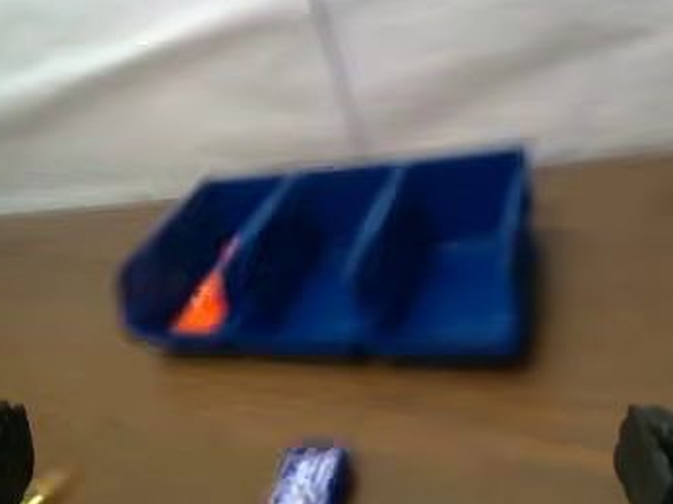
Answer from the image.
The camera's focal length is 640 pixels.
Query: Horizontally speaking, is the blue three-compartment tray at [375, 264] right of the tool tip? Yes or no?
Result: Yes.
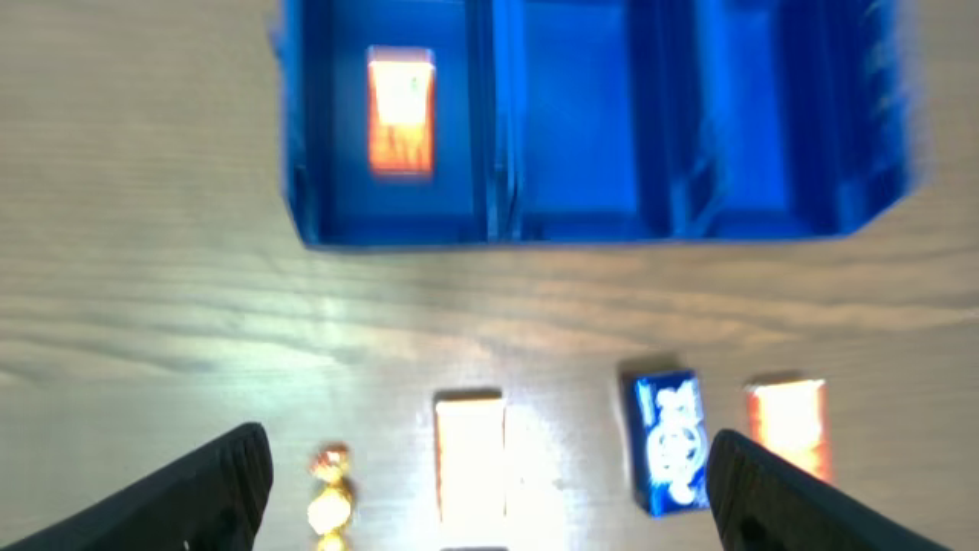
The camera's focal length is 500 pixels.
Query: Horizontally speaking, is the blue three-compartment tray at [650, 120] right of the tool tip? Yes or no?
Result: Yes.
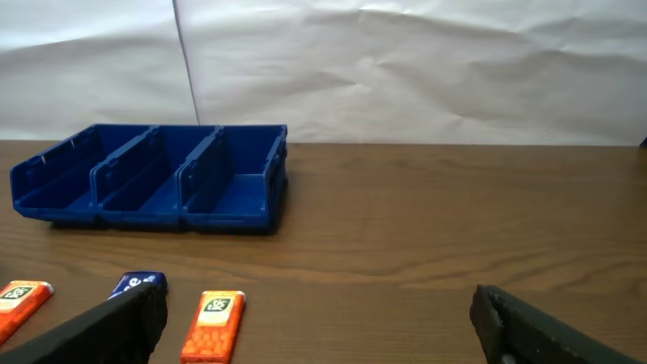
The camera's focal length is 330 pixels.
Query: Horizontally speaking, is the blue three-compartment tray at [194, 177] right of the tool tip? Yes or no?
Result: No.
